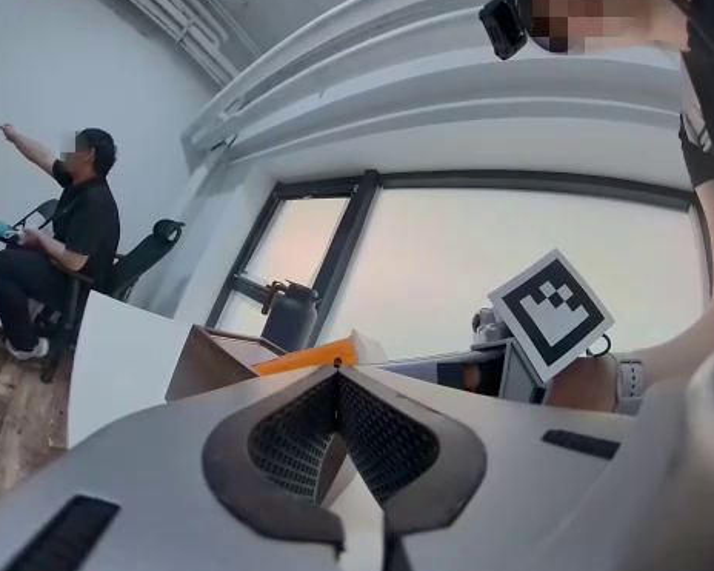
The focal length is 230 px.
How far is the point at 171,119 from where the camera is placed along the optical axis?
1597 mm

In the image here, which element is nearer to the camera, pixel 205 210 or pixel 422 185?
pixel 422 185

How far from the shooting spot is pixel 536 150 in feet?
2.40

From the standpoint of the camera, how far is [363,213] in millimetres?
1265

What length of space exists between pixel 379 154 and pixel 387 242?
47.4cm

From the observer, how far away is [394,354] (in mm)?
995

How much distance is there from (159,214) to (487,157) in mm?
2844

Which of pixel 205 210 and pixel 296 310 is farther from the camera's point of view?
pixel 205 210

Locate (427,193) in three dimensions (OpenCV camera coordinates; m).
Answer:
(0.384, -0.486, 1.164)

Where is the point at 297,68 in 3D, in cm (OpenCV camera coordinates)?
(-55.0, -212.9, 164.6)

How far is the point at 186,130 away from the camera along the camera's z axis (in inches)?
64.36

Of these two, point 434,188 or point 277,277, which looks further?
point 277,277

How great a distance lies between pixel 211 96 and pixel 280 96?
176.0cm

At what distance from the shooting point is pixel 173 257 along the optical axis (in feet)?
6.06

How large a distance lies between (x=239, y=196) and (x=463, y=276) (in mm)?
1601

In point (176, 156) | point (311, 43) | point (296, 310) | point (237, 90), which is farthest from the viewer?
point (176, 156)

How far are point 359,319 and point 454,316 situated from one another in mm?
436

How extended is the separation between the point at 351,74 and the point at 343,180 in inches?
25.39

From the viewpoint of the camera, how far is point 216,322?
63.67 inches

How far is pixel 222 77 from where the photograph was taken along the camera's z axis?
63.78 inches

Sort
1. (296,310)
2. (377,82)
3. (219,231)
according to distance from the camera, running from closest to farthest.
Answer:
(296,310)
(377,82)
(219,231)

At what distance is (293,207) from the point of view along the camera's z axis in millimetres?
1647

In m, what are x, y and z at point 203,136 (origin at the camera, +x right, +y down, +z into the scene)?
(-1.501, -1.439, 1.697)
